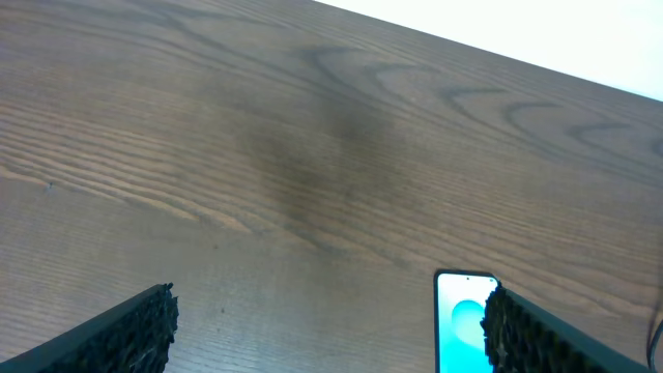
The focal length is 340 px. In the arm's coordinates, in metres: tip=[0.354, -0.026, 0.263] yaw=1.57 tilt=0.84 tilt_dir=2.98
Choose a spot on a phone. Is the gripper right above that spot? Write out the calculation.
Phone: pixel (463, 323)
Going straight down, the gripper lands at: (286, 312)
Offset right in the image ≈ 0.190 m
Offset up in the image ≈ -0.010 m
Image right, in the arm's axes = (cos(yaw), sin(yaw)) = (cos(1.57), sin(1.57)) = (0.001, 1.000)
Image up, in the arm's axes = (-sin(yaw), cos(yaw)) = (-1.000, 0.001)
Move = offset right × image right + offset up × image up = 0.190 × (0.001, 1.000) + (-0.010) × (-1.000, 0.001) = (0.010, 0.190) m
Goal = tip + move = (0.354, -0.026) + (0.010, 0.190) = (0.364, 0.164) m
Distance to move = √(0.010² + 0.190²) = 0.190 m
Lined up (within 0.02 m)? 0.190 ≥ 0.02, so no
